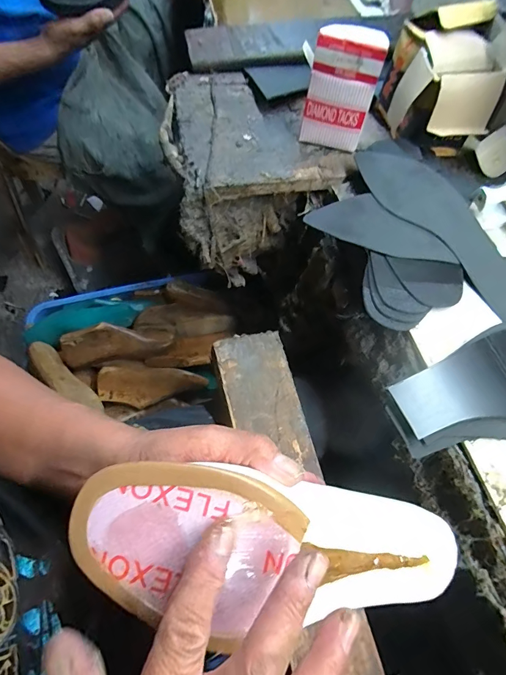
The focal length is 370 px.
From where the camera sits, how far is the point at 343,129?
446 mm

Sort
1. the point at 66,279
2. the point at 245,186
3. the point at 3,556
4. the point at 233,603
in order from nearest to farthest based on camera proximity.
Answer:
the point at 233,603 < the point at 3,556 < the point at 245,186 < the point at 66,279

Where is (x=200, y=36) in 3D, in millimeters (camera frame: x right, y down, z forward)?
(-78, -446, 547)

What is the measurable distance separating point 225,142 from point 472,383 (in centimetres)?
40.0

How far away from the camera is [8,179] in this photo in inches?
36.68

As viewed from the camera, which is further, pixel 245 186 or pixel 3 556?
pixel 245 186

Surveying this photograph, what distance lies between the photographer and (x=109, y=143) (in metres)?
0.797

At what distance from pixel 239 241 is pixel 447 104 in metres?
0.278

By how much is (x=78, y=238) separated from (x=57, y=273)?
16.7cm

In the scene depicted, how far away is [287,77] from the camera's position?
1.737 feet

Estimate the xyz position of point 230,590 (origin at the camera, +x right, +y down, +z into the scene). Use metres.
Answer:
(-0.012, 0.137, 0.200)

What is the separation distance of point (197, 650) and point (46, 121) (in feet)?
3.162

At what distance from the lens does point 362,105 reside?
420 millimetres

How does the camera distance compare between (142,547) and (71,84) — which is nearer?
(142,547)

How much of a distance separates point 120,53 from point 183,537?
1.035 m

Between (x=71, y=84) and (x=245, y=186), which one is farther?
(x=71, y=84)

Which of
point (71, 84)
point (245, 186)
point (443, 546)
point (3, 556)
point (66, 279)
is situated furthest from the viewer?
point (66, 279)

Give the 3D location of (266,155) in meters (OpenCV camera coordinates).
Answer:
(0.016, -0.227, 0.461)

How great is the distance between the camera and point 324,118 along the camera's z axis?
1.445ft

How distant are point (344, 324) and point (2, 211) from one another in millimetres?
1213

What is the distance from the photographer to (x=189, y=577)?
0.594 feet

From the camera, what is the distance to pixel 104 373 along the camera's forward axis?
74.1 centimetres

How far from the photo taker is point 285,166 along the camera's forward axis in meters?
0.453
